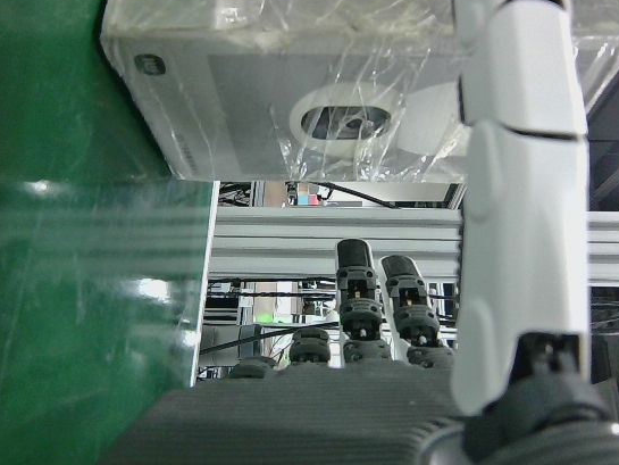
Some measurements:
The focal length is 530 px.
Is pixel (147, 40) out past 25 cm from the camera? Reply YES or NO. NO
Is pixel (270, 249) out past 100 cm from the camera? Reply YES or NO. NO
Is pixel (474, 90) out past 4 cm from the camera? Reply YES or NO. YES
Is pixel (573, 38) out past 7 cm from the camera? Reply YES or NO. YES
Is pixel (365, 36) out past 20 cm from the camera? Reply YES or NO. NO
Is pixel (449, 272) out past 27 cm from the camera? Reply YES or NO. YES
